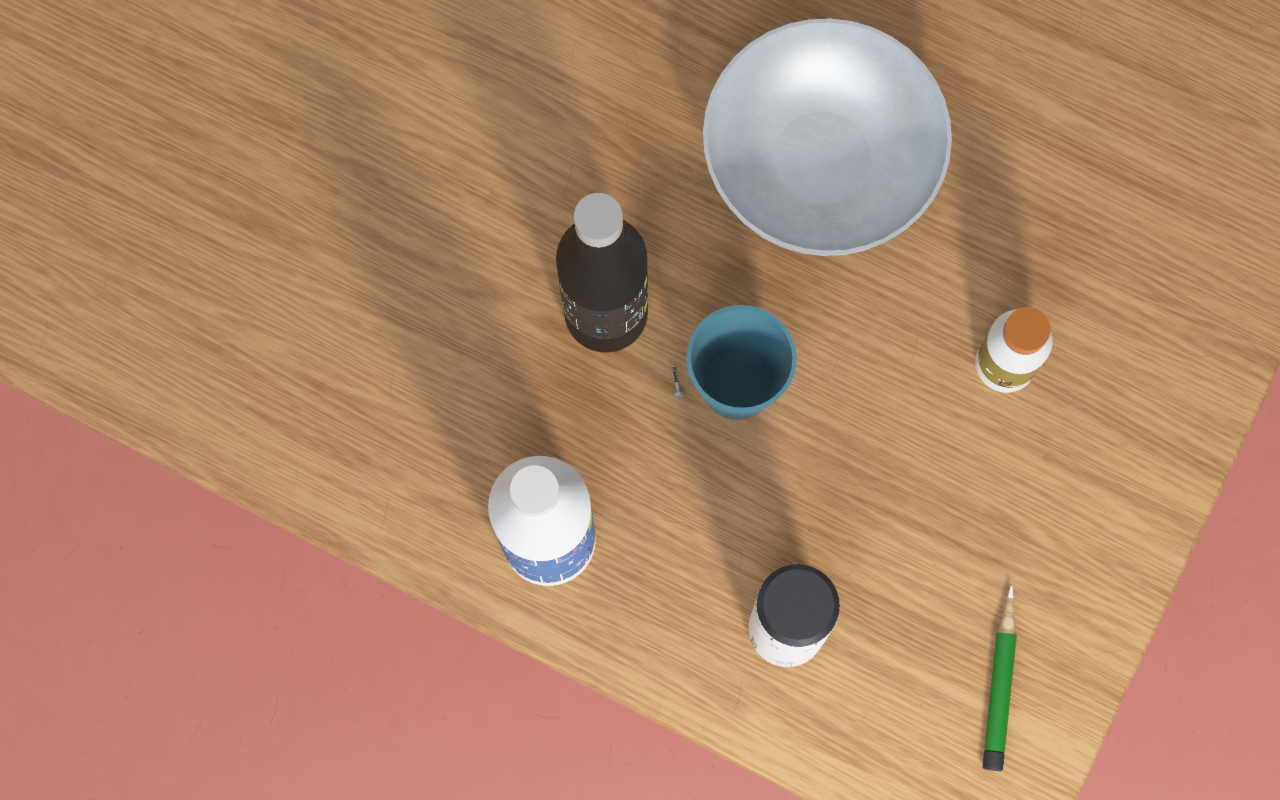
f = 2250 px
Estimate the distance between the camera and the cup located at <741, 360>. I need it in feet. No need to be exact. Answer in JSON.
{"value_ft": 5}

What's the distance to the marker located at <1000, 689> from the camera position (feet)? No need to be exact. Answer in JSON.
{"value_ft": 5}

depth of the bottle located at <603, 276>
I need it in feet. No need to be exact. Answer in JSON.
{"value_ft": 5}

